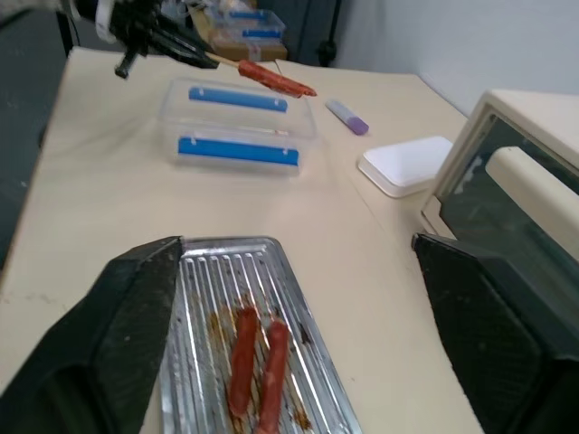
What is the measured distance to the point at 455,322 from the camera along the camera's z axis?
79 mm

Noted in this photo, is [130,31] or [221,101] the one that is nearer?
[130,31]

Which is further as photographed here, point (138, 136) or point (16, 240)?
point (138, 136)

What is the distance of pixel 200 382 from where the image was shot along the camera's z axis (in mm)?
280

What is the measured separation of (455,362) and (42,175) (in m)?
0.48

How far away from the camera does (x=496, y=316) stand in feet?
0.21

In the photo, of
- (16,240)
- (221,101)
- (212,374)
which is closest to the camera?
(212,374)

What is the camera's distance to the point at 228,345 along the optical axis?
305 mm

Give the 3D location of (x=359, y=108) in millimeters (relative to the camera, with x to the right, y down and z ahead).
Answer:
(151, -220, 717)

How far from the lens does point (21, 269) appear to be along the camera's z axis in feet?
1.07

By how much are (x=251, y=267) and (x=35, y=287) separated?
0.646 feet

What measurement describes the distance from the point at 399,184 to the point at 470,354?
45.5cm

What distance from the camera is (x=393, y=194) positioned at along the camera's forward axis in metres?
0.51

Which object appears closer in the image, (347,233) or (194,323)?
(194,323)

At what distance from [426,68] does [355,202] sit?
1.966 feet

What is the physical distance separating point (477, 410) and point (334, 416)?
23.8cm

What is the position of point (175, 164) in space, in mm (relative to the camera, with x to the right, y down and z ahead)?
(-147, -72, 482)

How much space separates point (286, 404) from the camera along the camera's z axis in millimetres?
274

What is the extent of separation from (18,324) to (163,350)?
0.935 ft

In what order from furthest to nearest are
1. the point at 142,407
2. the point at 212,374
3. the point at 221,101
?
the point at 221,101 > the point at 212,374 > the point at 142,407

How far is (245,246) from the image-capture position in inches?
15.15

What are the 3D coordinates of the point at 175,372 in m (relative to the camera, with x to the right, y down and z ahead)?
(-0.085, 0.122, 0.280)

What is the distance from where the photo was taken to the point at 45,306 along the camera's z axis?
30.7 centimetres
